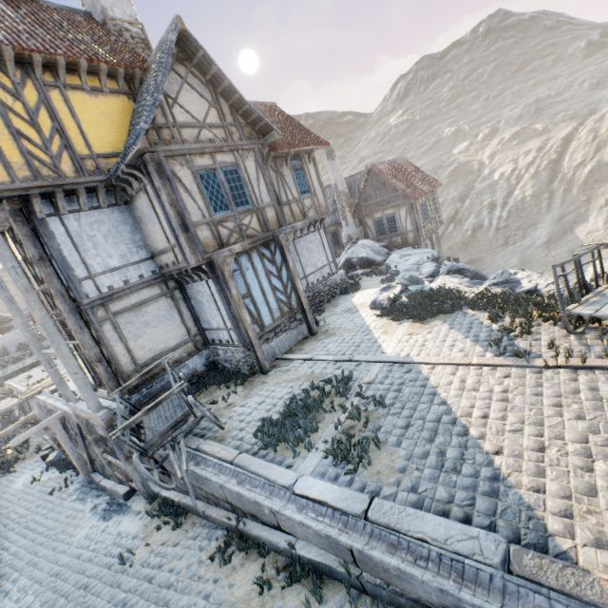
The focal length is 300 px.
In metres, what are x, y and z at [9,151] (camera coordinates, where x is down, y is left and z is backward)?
(-3.55, 6.87, -7.08)

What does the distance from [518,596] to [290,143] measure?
46.2 feet

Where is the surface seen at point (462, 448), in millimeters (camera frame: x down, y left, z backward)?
(2320, -2532, -4867)

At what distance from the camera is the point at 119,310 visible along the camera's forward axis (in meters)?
9.08

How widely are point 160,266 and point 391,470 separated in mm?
8735

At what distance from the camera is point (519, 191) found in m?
40.9

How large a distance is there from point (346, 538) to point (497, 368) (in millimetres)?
4566

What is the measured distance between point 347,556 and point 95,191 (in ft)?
34.7

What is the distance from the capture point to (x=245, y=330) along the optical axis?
938 centimetres

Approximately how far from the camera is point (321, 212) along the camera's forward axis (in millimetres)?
14484

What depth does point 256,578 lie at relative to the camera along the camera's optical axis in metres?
5.16

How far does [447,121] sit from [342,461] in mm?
92785

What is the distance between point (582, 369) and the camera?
220 inches

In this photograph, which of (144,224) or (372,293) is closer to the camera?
(144,224)

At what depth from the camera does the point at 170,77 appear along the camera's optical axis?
840cm

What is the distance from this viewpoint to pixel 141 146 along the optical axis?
712 cm

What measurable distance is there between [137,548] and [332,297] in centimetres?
1152

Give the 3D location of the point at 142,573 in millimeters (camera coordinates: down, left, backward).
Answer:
(6143, 3673, -6934)

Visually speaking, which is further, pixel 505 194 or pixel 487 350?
pixel 505 194

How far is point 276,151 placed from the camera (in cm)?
1215

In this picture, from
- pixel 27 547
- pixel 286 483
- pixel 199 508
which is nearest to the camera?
pixel 286 483

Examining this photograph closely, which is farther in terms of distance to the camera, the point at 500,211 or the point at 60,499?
the point at 500,211

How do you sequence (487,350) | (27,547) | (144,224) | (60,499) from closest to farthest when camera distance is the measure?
(487,350) → (144,224) → (27,547) → (60,499)
